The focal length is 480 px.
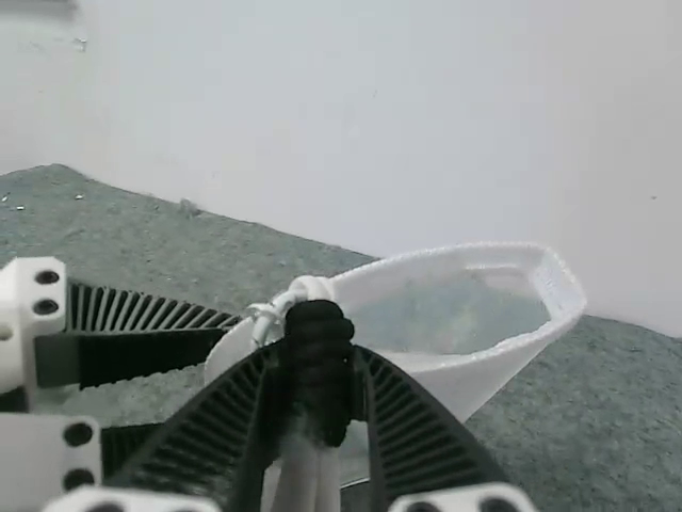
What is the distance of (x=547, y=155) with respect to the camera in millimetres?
453

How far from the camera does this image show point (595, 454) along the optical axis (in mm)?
323

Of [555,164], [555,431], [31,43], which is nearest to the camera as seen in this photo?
[555,431]

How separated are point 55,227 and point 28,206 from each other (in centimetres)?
7.6

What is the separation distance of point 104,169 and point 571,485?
65.1 cm

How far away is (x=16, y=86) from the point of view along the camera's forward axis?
646 millimetres

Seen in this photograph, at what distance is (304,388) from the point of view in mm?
120

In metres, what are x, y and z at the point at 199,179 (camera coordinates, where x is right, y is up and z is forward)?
(-0.191, 0.097, 0.609)

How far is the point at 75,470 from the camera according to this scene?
10.2cm

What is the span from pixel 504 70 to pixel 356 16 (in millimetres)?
145

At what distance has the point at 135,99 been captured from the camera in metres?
0.58

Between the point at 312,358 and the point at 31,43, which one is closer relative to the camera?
the point at 312,358

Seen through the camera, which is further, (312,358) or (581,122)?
(581,122)

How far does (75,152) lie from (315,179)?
365 millimetres

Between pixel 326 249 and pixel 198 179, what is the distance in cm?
19.4

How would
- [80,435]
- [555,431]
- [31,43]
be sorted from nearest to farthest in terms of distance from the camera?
[80,435], [555,431], [31,43]

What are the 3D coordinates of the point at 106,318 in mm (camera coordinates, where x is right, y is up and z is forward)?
(-72, -18, 143)

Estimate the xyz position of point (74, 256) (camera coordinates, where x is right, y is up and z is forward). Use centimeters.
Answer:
(-29.7, 0.0, 51.9)

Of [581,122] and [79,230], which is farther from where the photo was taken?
[79,230]

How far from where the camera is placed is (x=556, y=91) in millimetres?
422

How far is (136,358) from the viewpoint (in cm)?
14.5

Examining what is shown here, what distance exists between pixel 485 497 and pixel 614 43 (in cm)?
42.8

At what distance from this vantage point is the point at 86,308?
0.465 feet
